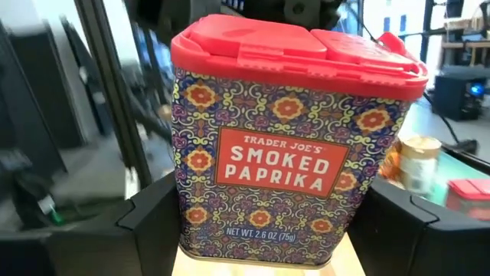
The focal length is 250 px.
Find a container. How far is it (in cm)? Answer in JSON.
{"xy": [295, 96], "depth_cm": 6.3}
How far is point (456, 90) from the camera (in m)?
2.812
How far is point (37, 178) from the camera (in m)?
0.526
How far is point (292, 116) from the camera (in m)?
0.066
